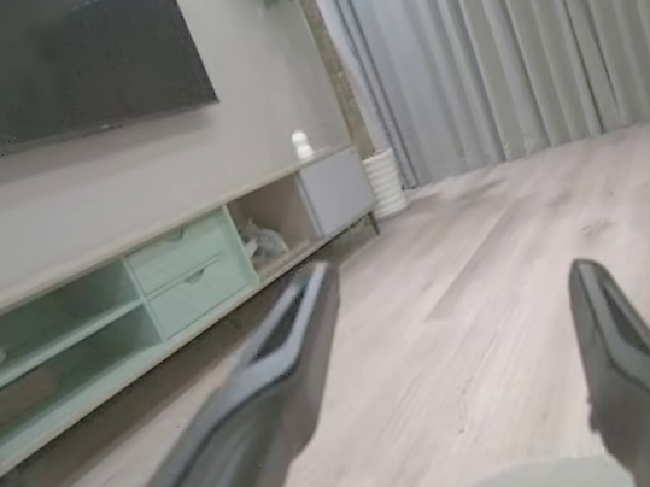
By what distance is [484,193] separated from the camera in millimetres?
2957

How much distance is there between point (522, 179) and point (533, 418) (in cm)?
210.5

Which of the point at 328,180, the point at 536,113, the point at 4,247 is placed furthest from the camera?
the point at 536,113

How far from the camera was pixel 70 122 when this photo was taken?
2145 millimetres

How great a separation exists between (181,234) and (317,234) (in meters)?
0.71

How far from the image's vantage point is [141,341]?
6.540 ft

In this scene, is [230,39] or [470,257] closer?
[470,257]

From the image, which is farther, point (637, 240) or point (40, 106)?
point (40, 106)

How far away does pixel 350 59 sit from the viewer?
12.699ft

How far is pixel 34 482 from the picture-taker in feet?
5.90

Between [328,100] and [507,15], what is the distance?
117.4 cm

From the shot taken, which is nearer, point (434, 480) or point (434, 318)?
point (434, 480)

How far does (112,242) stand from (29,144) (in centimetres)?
38.7

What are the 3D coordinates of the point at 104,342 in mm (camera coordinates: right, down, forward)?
(-694, 320, 2082)

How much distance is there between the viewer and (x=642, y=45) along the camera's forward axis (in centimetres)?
300.5

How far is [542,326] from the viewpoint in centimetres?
135.7

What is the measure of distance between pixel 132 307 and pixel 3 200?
54.4cm

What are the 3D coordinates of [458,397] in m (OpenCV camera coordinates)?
(0.284, 0.329, 1.234)

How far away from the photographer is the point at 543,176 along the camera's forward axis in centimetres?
279.2

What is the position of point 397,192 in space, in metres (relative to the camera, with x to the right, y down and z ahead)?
(0.409, -0.289, 3.315)

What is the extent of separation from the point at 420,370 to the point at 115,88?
1.58m

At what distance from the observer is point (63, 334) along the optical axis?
1851mm

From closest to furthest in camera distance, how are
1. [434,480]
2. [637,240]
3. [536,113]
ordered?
1. [434,480]
2. [637,240]
3. [536,113]
